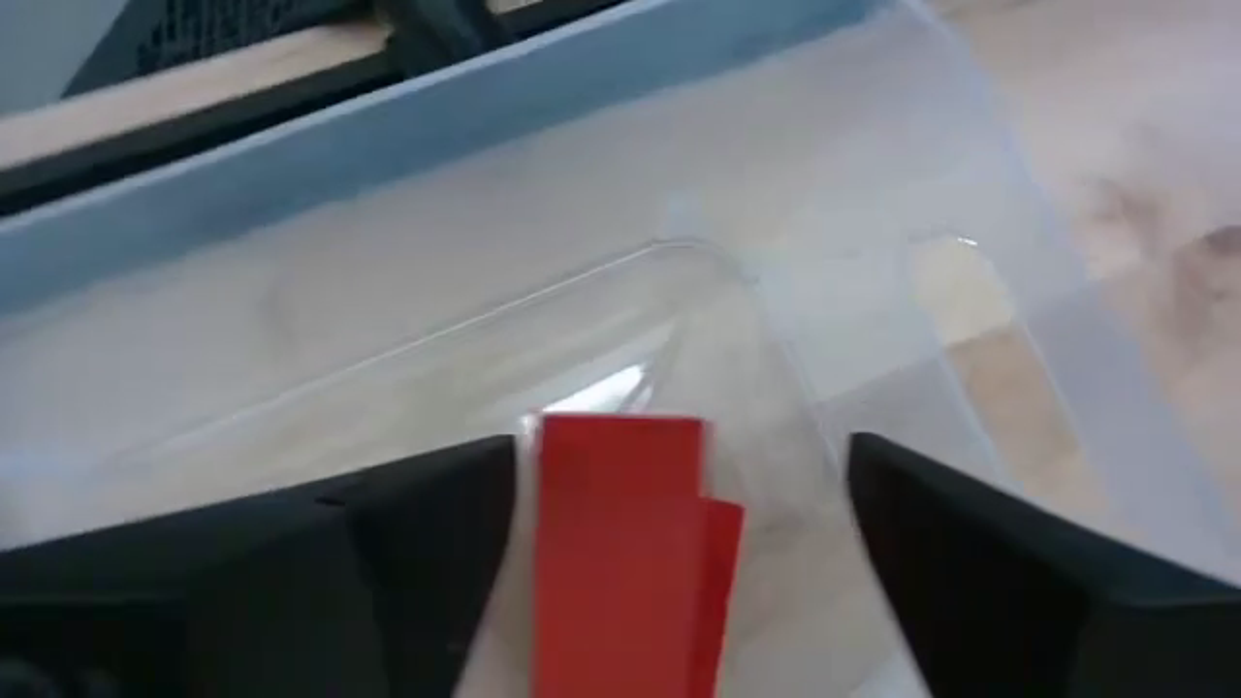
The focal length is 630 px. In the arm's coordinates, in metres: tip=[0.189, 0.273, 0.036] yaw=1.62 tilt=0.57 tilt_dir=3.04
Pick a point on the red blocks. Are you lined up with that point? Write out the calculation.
Red blocks: at (625, 534)
Going straight down, the gripper lands at: (665, 469)
Error right in the picture ≈ -0.009 m
Error up in the picture ≈ -0.014 m
Picture right, in the arm's axes = (cos(yaw), sin(yaw)) = (cos(1.62), sin(1.62)) = (-0.049, 0.999)
Picture up, in the arm's axes = (-sin(yaw), cos(yaw)) = (-0.999, -0.049)
Move = error right * picture right + error up * picture up = -0.009 * (-0.049, 0.999) + (-0.014) * (-0.999, -0.049) = (0.014, -0.008) m
Goal = tip + move = (0.189, 0.273) + (0.014, -0.008) = (0.203, 0.265) m
Length of the move = sqrt(0.014^2 + (-0.008)^2) = 0.016 m
Lined up (within 0.02 m)? 0.016 < 0.02, so yes
